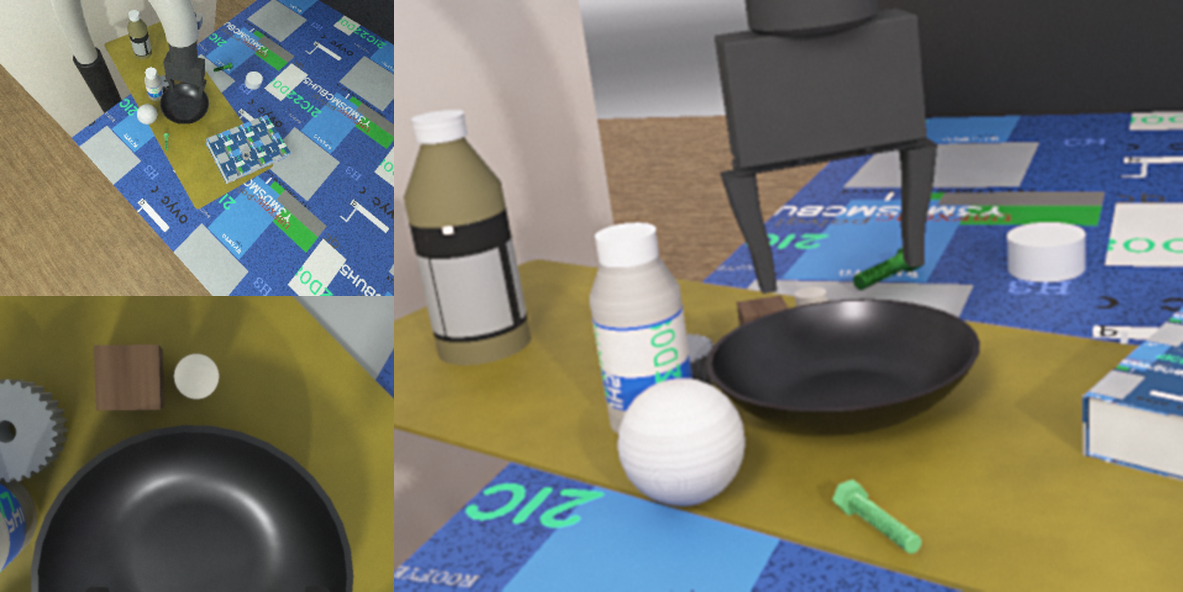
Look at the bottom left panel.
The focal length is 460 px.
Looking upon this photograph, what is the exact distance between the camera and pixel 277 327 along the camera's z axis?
0.22 meters

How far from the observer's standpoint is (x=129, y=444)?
0.20 meters

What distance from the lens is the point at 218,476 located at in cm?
22.1

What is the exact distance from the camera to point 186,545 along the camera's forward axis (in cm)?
22.9

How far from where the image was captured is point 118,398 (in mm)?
197

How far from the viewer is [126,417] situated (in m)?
0.23

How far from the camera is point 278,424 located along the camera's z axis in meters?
0.23

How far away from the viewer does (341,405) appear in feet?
0.74

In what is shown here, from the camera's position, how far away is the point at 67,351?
8.70 inches
